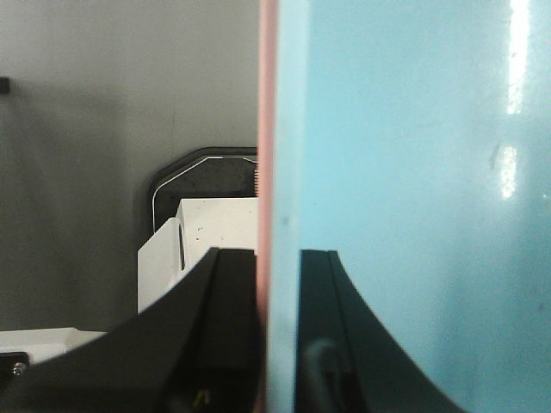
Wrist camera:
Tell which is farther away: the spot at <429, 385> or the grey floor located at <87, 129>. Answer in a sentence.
Of the spot at <429, 385> and the grey floor located at <87, 129>, the one sitting further away is the grey floor located at <87, 129>.

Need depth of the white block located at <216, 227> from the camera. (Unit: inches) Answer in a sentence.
The white block located at <216, 227> sits 37.4 in from the camera.

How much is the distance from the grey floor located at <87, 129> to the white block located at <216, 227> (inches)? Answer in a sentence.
The actual distance between the grey floor located at <87, 129> and the white block located at <216, 227> is close to 14.6 in.

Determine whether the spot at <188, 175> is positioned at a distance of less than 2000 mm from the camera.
Yep

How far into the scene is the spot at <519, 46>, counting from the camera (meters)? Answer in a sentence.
The spot at <519, 46> has a depth from the camera of 0.197 m.

